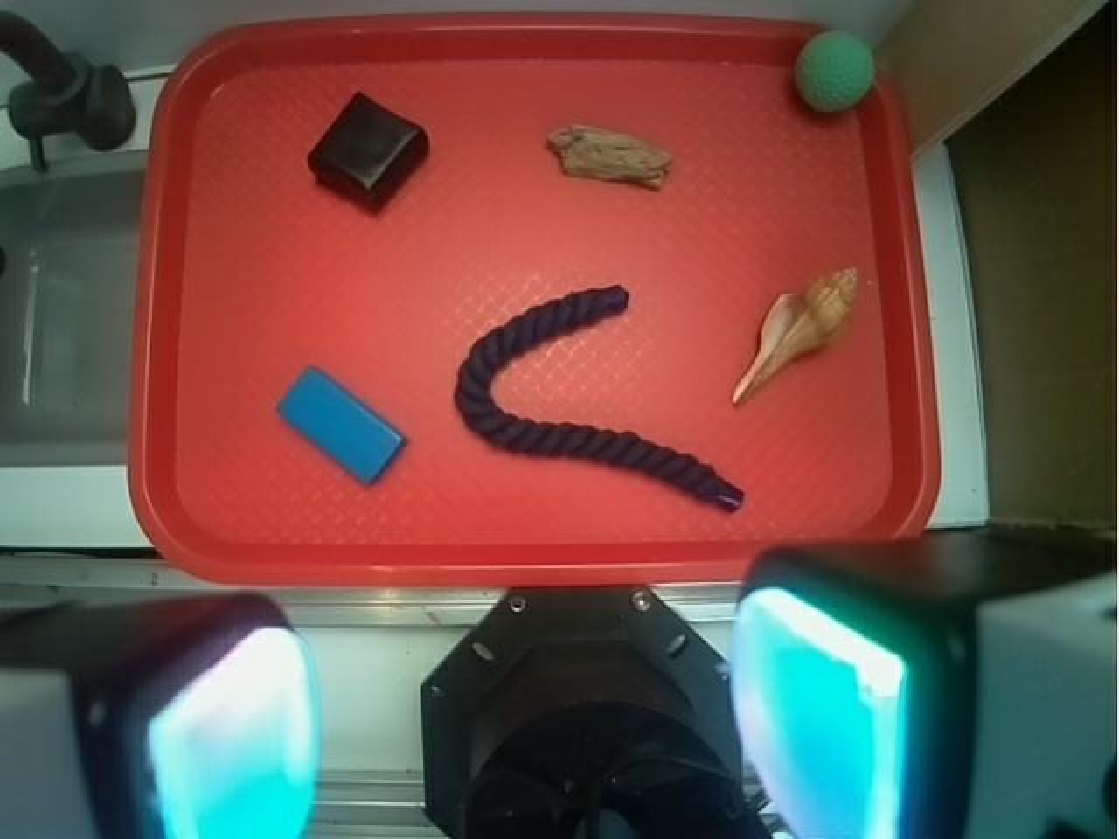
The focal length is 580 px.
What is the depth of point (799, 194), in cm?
30.4
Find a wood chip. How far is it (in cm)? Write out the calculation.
Location: (609, 154)
Edge pixels: (548, 145), (669, 164)
Apparent size = √((669 - 548)² + (164 - 145)²) = 122 px
Real size ≈ 6.3 cm
Distance = focal length · real size / apparent size = 580 · 6.3 / 122 = 30.0 cm
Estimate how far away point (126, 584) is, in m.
0.284
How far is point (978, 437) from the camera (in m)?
0.298
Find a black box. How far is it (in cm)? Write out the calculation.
Location: (371, 151)
Edge pixels: (339, 193), (397, 116)
Apparent size = √((397 - 339)² + (193 - 116)²) = 96 px
Real size ≈ 4.7 cm
Distance = focal length · real size / apparent size = 580 · 4.7 / 96 = 28.4 cm
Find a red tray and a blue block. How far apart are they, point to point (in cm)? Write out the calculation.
Red tray: pixel (210, 523), depth ≈ 28.5 cm
Blue block: pixel (341, 423), depth ≈ 27.8 cm
Offset across the image ≈ 8.7 cm
Depth offset = 28.5 - 27.8 = 0.7 cm
Straight-line distance = √(offset across the image² + depth offset²) = √(8.7² + 0.7²) = 8.7 cm
